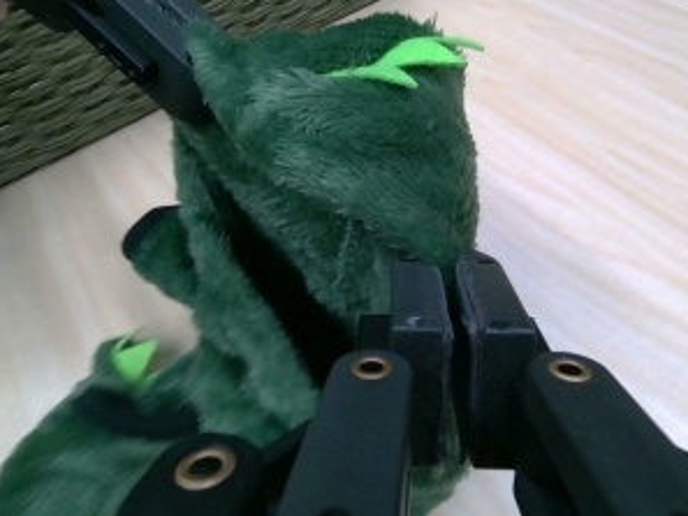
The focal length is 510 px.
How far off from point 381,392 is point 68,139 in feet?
1.128

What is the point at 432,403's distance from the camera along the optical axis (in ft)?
0.247

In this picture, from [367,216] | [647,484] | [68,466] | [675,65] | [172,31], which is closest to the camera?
[647,484]

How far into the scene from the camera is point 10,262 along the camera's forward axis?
302 mm

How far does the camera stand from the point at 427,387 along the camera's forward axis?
75 millimetres

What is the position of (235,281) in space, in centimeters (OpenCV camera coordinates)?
(-3.1, 0.7, 15.1)

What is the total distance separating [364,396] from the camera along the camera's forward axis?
6.3 centimetres

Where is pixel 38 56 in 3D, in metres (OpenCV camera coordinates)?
(-0.174, -0.115, 0.301)

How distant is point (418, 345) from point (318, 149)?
64mm

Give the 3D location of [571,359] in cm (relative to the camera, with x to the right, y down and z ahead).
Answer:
(3.2, 1.4, 6.9)

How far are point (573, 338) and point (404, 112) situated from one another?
5.82 inches

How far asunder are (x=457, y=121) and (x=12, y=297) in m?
0.272

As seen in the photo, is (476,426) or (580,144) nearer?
(476,426)

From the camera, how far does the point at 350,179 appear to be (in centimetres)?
12.1

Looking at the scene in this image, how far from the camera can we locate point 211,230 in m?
0.154

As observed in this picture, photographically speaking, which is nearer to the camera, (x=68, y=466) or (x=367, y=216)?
(x=367, y=216)

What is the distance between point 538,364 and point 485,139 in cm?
25.0

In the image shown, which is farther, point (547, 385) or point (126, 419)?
point (126, 419)

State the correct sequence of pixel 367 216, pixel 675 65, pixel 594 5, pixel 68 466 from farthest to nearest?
pixel 594 5 > pixel 675 65 > pixel 68 466 > pixel 367 216

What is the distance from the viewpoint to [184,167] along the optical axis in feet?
0.522

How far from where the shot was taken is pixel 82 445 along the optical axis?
19.4cm

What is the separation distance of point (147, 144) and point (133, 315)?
131 mm

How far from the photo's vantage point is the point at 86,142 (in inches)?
13.72
